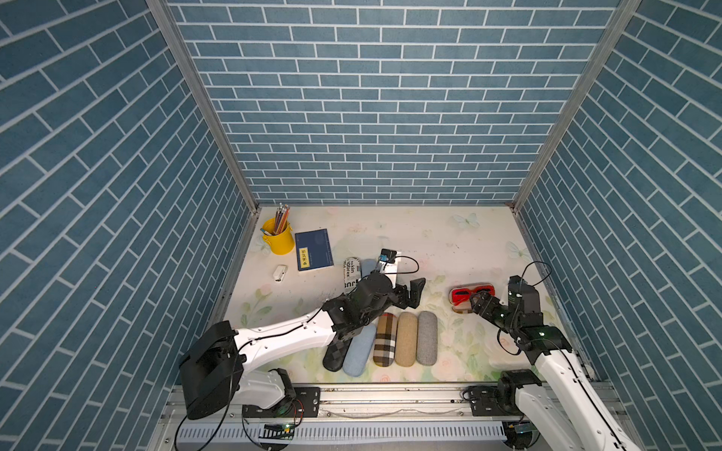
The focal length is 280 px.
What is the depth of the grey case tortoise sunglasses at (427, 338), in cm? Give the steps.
Physical span ≈ 15.7 cm
Edge pixels: (427, 311), (427, 364)
Apparent span = 364 − 311 = 53 px
Distance = focal length × physical span / apparent span = 280 × 15.7 / 53 = 82.9 cm
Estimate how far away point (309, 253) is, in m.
1.05
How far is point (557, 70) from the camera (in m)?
0.84
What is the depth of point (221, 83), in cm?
86.9
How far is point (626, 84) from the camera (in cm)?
73.2
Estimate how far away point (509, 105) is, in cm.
92.6
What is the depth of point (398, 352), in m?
0.81
